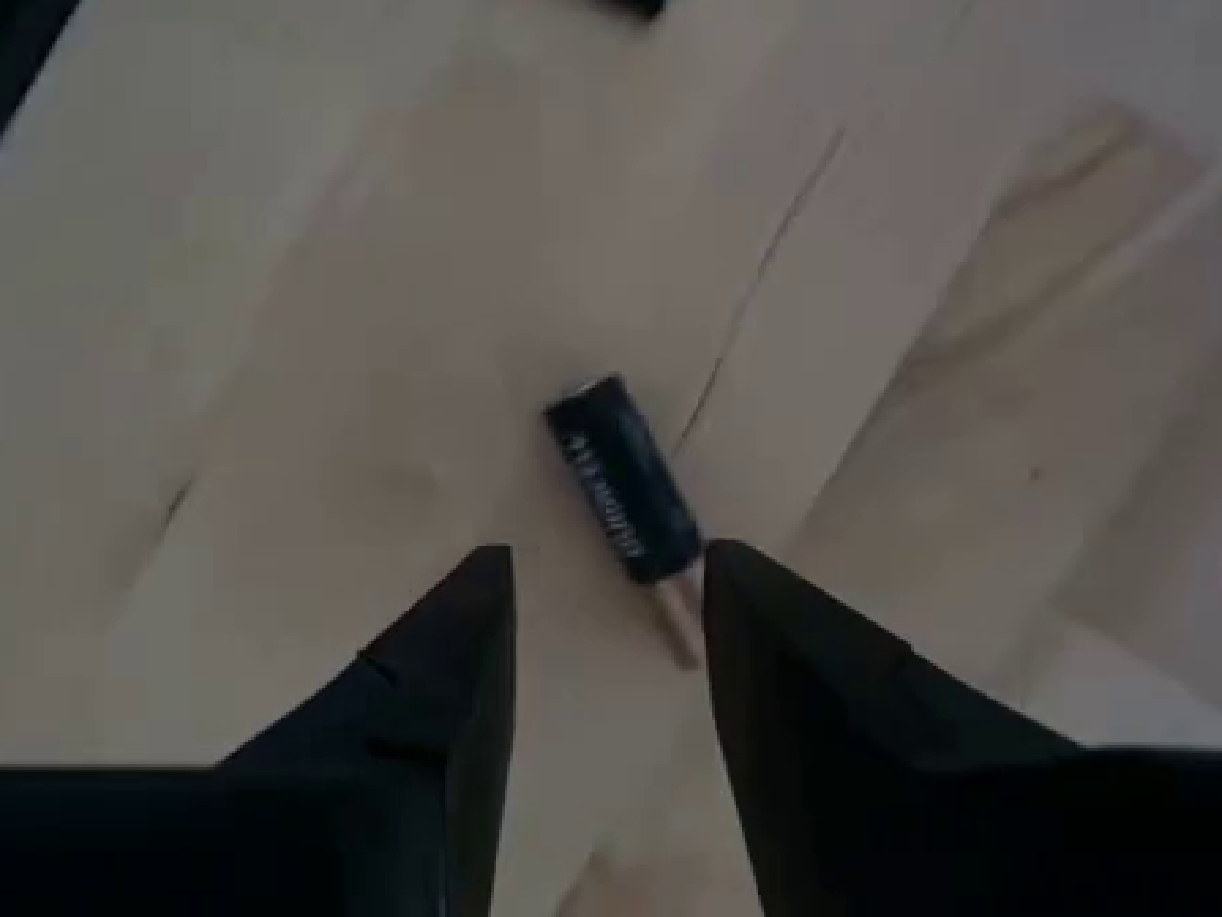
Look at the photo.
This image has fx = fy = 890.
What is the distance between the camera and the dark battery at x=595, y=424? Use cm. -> About 14.5 cm.
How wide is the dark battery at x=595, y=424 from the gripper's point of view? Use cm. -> About 1.4 cm.
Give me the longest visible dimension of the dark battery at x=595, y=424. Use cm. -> 3.5 cm end to end.
